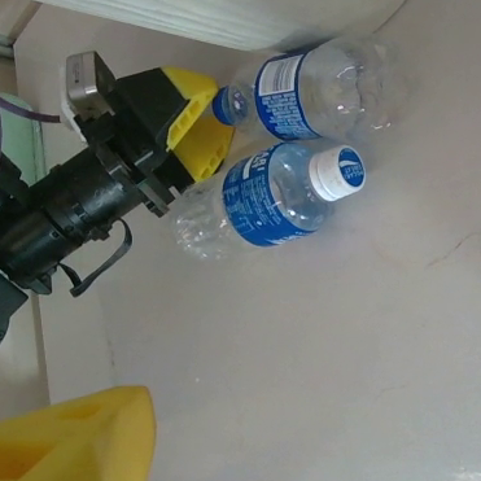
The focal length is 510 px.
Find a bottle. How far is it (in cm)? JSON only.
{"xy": [276, 195], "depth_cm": 31.6}
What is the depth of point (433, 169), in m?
0.308
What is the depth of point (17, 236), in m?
0.331
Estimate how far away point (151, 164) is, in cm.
34.0
